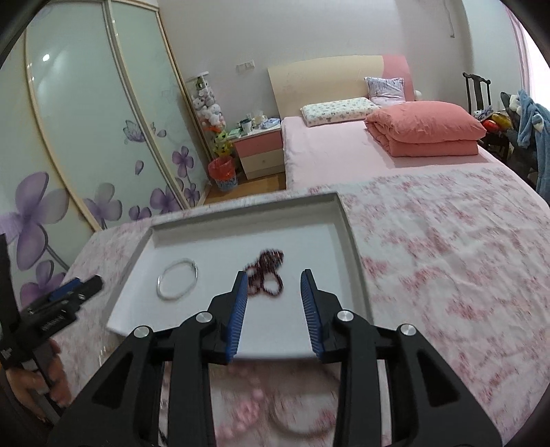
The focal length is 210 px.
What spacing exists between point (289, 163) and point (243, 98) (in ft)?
3.997

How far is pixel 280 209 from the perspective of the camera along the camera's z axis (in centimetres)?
30.5

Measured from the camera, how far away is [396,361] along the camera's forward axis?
5.5cm

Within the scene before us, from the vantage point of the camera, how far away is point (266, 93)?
6.037 feet

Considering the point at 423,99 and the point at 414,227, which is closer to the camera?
the point at 414,227

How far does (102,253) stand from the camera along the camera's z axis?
392 mm

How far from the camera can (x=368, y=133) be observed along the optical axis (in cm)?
125.7

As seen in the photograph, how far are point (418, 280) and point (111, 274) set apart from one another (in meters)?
0.502

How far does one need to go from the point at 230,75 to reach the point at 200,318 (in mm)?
2268

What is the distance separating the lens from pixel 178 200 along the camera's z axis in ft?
5.345

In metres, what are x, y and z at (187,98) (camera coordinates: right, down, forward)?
(-0.903, -1.296, 1.796)

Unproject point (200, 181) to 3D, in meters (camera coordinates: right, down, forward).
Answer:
(-0.745, -0.415, 2.007)

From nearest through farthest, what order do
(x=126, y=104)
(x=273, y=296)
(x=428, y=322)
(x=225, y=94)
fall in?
(x=428, y=322)
(x=273, y=296)
(x=126, y=104)
(x=225, y=94)

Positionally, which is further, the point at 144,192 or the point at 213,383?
the point at 144,192

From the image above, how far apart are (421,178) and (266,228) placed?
0.291 meters

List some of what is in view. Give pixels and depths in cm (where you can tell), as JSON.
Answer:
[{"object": "pink-flowered tabletop", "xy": [447, 241], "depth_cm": 20.4}, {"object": "dark red bead string", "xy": [266, 272]}, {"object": "shallow white tray", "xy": [347, 220], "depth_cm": 23.3}, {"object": "cloth", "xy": [241, 413]}]

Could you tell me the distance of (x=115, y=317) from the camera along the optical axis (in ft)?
0.718

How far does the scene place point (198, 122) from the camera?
6.604 ft
